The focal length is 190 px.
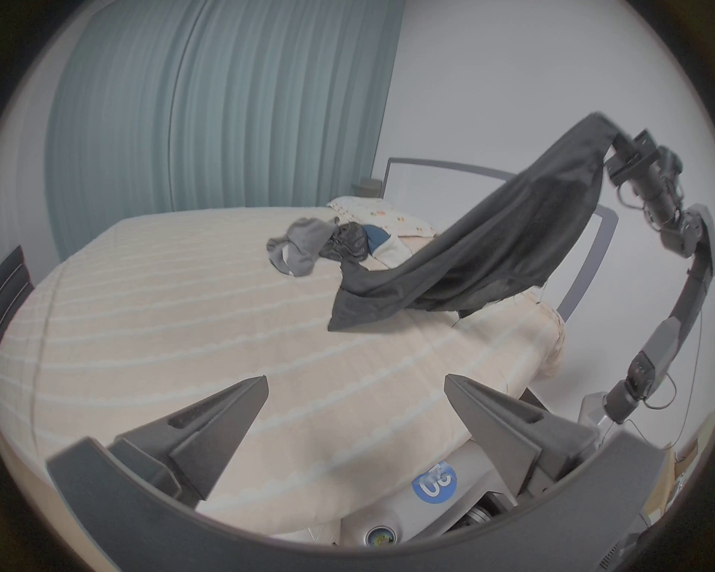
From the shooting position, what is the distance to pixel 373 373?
29.1cm

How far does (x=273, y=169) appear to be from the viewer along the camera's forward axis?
1.294 m

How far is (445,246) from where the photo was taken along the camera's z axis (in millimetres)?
278

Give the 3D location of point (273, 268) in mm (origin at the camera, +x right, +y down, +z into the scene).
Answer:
(-234, -49, 511)

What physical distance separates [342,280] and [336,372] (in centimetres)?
25.2

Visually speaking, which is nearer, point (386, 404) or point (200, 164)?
point (386, 404)

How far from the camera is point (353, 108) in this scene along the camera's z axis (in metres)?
1.272

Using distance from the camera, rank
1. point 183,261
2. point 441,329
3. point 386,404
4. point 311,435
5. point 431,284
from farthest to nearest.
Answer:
point 183,261 → point 441,329 → point 431,284 → point 386,404 → point 311,435

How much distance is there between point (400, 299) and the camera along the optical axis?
33.4cm

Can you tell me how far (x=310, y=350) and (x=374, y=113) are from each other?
1.947 m

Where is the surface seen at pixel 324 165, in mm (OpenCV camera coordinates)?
(-277, -1025, 1472)

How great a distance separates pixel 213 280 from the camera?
1.348 feet

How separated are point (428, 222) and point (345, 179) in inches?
38.95

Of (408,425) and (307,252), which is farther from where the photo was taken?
(307,252)

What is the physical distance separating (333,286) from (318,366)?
0.780 feet

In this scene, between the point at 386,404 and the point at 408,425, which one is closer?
the point at 408,425

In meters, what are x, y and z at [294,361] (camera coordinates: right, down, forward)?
(-0.099, 0.121, 0.286)

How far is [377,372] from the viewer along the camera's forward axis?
0.294m

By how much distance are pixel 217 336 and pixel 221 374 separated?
8.0cm

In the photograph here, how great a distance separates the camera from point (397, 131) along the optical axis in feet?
4.127

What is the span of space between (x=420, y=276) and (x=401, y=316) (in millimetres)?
143

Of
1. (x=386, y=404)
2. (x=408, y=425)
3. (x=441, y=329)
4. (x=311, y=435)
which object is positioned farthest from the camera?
(x=441, y=329)

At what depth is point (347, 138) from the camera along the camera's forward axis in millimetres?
1419
